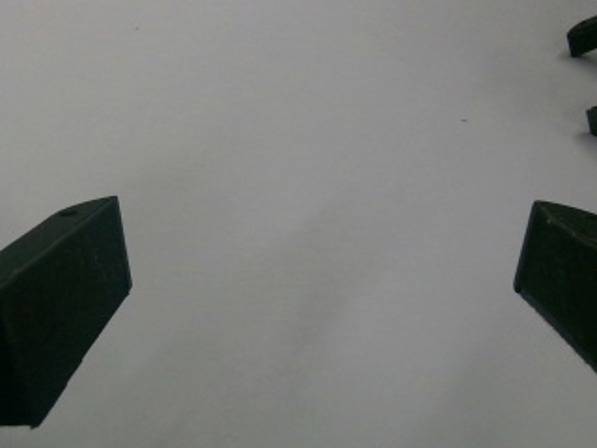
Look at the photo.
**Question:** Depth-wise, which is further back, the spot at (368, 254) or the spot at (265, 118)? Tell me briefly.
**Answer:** I think the spot at (265, 118).

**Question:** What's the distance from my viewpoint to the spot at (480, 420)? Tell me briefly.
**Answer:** Around 17.0 cm.

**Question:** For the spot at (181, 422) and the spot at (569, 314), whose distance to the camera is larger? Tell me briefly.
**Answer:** Probably the spot at (181, 422).

